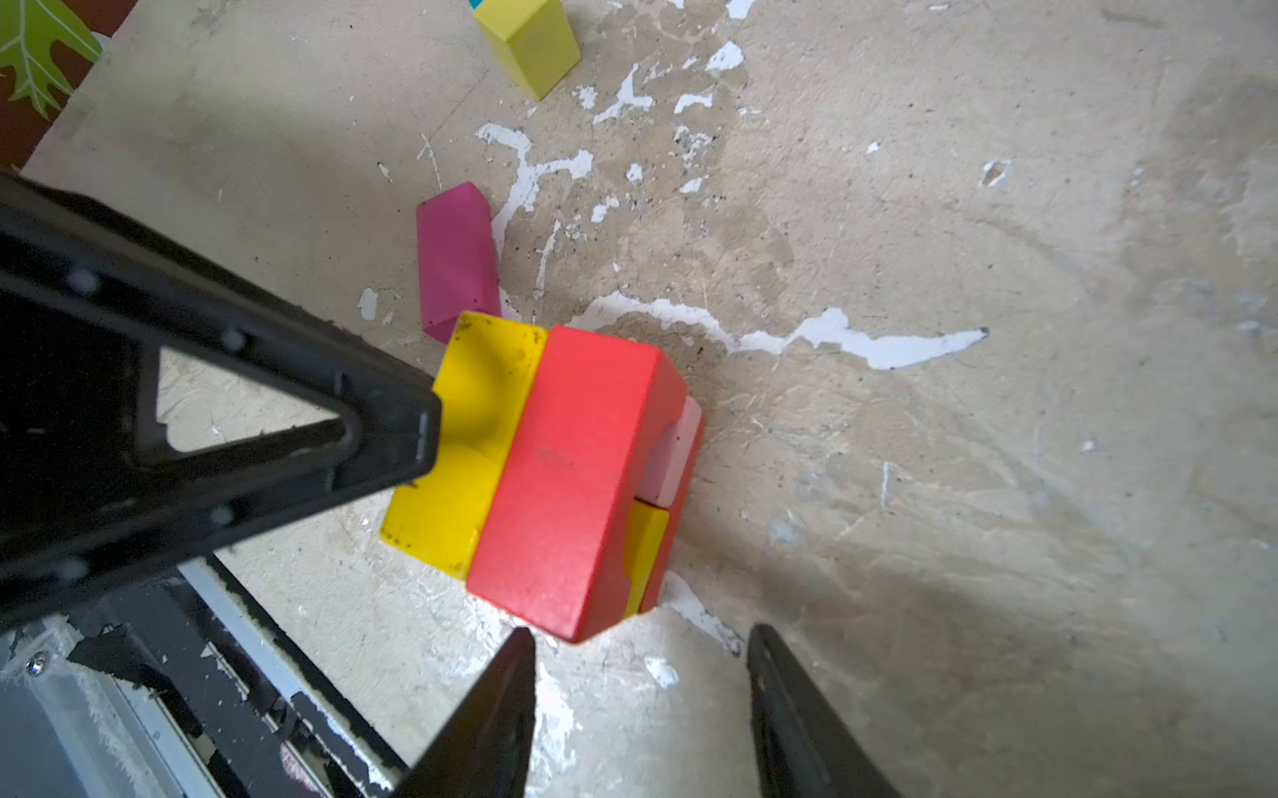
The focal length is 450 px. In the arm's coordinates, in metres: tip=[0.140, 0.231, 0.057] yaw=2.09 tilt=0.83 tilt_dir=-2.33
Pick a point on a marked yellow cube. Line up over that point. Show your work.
Marked yellow cube: pixel (436, 513)
Spot straight below the gripper: (682, 622)
Offset right in the picture: about -0.045 m
Offset up in the picture: about 0.027 m
Picture right, in the arm's axes = (cos(yaw), sin(yaw)) = (cos(2.09), sin(2.09)) = (-0.496, 0.868)
Picture up, in the arm's axes = (-sin(yaw), cos(yaw)) = (-0.868, -0.496)
Move = offset right * picture right + offset up * picture up = -0.045 * (-0.496, 0.868) + 0.027 * (-0.868, -0.496) = (-0.001, -0.052) m
Target = tip + move = (0.140, 0.231) + (-0.001, -0.052) = (0.139, 0.179) m
Length of the move = sqrt((-0.001)^2 + (-0.052)^2) = 0.052 m
Lined up before the move (within 0.02 m)? 0.052 >= 0.02, so no
